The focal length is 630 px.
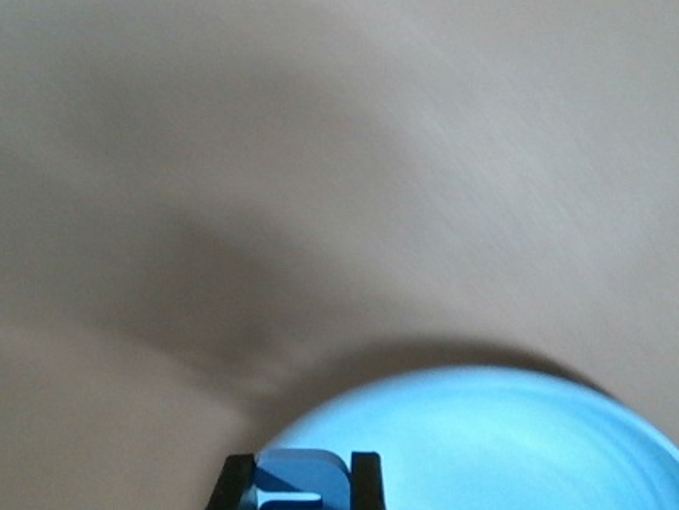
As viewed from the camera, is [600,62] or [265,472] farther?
[600,62]

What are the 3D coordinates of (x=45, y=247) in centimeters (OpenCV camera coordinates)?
(-10.6, -0.3, 22.5)

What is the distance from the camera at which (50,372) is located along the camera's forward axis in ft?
0.772

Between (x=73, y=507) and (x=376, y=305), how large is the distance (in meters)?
0.146

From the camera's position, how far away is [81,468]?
244mm

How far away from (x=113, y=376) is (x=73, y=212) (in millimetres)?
63

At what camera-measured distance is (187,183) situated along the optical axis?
22.0cm

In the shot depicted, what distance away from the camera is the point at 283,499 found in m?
0.146

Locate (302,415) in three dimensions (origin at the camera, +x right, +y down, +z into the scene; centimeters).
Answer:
(-1.4, 6.1, 23.7)

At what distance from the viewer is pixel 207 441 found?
0.787ft

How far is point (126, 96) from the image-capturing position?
0.700 feet

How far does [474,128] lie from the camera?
214 millimetres

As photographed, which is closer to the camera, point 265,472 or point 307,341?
point 265,472

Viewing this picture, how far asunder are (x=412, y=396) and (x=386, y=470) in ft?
0.125

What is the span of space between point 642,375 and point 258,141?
16.5cm

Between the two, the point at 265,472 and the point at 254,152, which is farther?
the point at 254,152

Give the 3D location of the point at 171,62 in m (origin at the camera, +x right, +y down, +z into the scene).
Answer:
(-0.057, -0.065, 0.211)

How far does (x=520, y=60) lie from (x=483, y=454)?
143 millimetres

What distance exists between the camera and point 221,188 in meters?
0.220

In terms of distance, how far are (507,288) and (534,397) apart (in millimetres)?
40

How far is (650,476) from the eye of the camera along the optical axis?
22.5 cm

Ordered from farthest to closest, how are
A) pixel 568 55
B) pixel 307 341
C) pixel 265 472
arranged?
pixel 307 341 → pixel 568 55 → pixel 265 472

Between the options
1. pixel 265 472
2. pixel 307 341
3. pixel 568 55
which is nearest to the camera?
pixel 265 472
